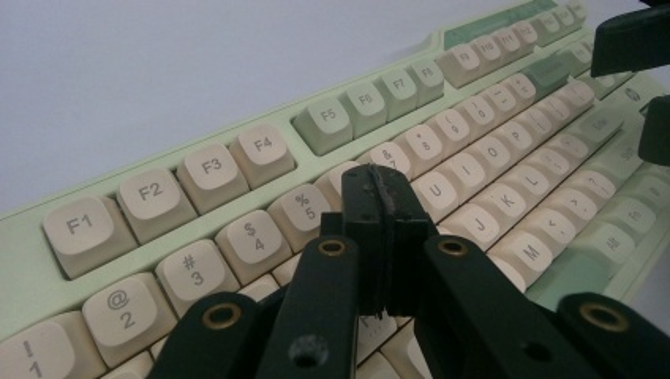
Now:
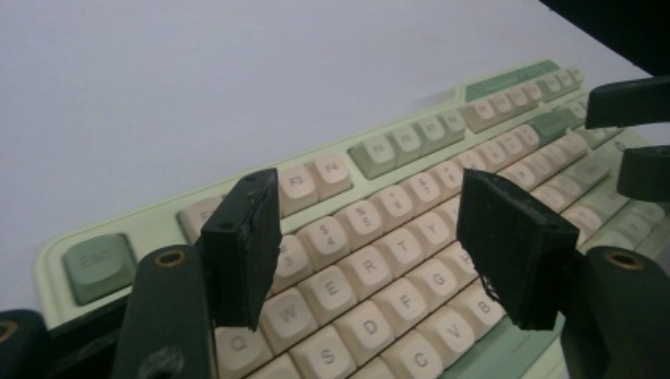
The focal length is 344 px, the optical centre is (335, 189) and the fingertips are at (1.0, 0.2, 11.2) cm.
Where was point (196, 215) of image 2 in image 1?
[57, 224]
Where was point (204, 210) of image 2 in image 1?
[72, 218]
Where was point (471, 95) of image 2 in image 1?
[451, 41]
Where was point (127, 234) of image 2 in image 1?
out of view
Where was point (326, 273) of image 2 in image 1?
[256, 288]
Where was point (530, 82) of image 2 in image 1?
[523, 22]
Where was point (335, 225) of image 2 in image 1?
[266, 221]
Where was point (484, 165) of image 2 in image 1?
[468, 126]
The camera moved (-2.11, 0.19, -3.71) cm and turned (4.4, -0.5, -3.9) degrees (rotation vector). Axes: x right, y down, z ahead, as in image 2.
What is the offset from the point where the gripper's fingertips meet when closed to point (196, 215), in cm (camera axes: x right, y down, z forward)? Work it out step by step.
In image 1: (57, 224)
Lens distortion: small
Corrected for the turn = (57, 224) rotated by (-4.4, 0.5, 3.9) degrees = (57, 232)
Disparity in x = 57 - 196 = -139 px
Pixels from centre = 57 - 335 = -278 px
Depth = (focal length · move right - pixels from centre · move ahead) / disparity = (344 · (-2.11) - (-278) · (-3.71)) / (-139) = (-725.84 - 1031.38) / (-139) = -1757.22 / (-139) = 12.6 cm
Right of the camera = (x - centre x) · depth / focal length = (196 - 335) · 12.6 / 344 = -5.1 cm
Down from the camera = (y - centre y) · depth / focal length = (215 - 189) · 12.6 / 344 = 1.0 cm
From the fingertips = (right, down, depth) - fingertips = (-5.1, 1.0, 12.6) - (1.0, 0.2, 11.2) = (-6.1, 0.8, 1.4) cm
If I closed now, would that point be between the fingertips? no
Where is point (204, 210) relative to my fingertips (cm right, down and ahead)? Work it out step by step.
In image 1: (72, 218)
Lens distortion: small
Corrected for the turn = (72, 218) rotated by (-4.4, 0.5, 3.9) degrees = (73, 227)
Disparity in x = 73 - 204 = -131 px
Pixels from centre = 73 - 335 = -262 px
Depth = (focal length · move right - pixels from centre · move ahead) / disparity = (344 · (-2.11) - (-262) · (-3.71)) / (-131) = (-725.84 - 972.02) / (-131) = -1697.86 / (-131) = 13.0 cm
Right of the camera = (x - centre x) · depth / focal length = (204 - 335) · 13.0 / 344 = -5.0 cm
Down from the camera = (y - centre y) · depth / focal length = (210 - 189) · 13.0 / 344 = 0.8 cm
From the fingertips = (right, down, depth) - fingertips = (-5.0, 0.8, 13.0) - (1.0, 0.2, 11.2) = (-6.0, 0.6, 1.8) cm
If I closed now, would that point be between the fingertips? no
